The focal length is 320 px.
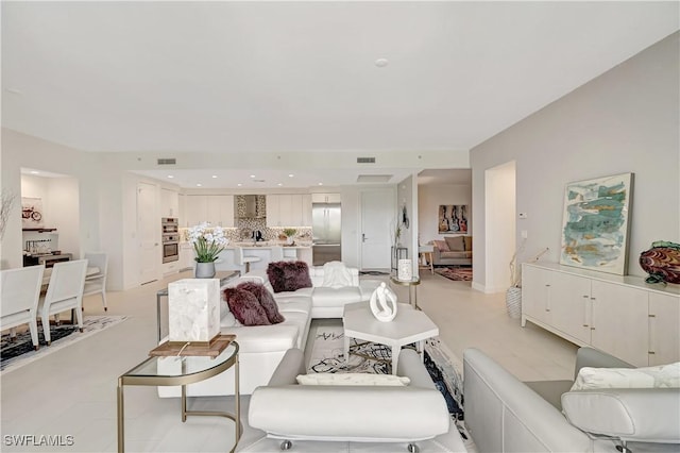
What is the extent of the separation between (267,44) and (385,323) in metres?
2.55

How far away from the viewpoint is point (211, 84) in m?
3.30

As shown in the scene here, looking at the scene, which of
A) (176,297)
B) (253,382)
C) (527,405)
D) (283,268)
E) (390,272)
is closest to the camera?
(527,405)

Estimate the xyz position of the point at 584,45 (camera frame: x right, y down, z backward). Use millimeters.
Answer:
(2043, -1511, -2662)

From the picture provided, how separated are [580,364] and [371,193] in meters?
7.67

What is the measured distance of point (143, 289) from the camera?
21.5ft

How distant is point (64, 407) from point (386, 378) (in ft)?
8.34

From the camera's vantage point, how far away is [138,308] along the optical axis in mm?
5094

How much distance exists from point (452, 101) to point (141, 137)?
488 centimetres

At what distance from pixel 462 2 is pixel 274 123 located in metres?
3.06

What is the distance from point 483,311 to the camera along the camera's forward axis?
474 centimetres

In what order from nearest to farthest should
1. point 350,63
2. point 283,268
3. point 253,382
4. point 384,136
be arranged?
point 253,382, point 350,63, point 283,268, point 384,136

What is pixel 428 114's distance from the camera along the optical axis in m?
4.27

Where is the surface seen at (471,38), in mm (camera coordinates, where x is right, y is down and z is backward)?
(1038, -1483, -2523)

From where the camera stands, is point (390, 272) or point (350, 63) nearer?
point (350, 63)

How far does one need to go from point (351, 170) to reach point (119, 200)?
4.72m

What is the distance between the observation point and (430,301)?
5.33 metres

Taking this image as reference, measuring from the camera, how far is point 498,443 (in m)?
1.36

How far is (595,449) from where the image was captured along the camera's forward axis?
965 millimetres

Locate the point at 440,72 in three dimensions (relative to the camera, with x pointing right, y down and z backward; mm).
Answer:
(970, -1484, -3084)

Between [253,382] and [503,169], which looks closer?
[253,382]

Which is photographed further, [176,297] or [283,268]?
[283,268]

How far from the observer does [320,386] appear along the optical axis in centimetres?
119
